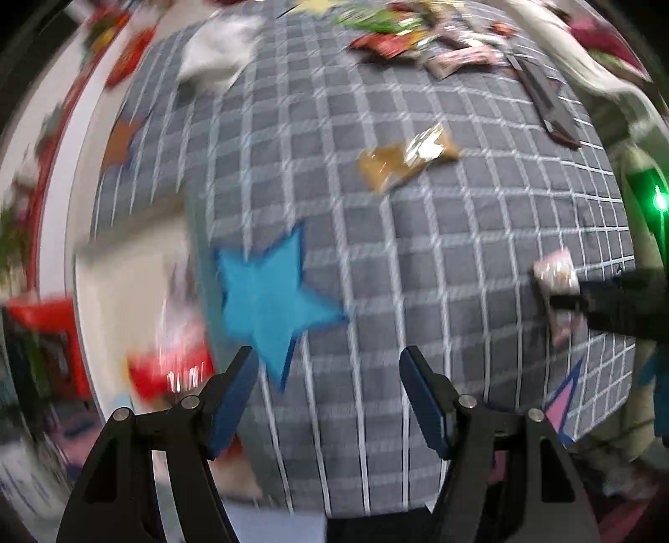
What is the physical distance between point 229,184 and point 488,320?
26.0 centimetres

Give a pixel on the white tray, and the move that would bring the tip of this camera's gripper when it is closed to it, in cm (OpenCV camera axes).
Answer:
(121, 284), offset (-22.9, -3.4, 8.8)

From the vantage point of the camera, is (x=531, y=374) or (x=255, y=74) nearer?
(x=531, y=374)

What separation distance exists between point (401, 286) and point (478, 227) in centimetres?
8.8

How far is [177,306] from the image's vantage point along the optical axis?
0.19m

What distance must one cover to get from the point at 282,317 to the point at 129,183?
253 millimetres

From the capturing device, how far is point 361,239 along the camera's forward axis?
201 mm

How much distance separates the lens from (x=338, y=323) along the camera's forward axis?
20.0 cm

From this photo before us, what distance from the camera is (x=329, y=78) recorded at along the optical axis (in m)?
0.21

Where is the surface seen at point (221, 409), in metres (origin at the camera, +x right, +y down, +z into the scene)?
(-0.035, 0.040, 0.071)

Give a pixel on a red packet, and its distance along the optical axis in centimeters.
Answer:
(167, 371), 16.6 centimeters

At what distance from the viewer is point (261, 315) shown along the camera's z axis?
20.5 cm

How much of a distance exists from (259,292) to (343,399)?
112 millimetres

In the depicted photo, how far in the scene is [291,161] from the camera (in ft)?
0.68

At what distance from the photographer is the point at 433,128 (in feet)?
0.65

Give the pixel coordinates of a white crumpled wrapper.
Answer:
[218,50]

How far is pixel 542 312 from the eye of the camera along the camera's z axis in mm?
184

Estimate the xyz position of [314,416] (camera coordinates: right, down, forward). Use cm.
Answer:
(-1.2, 11.2, 19.8)
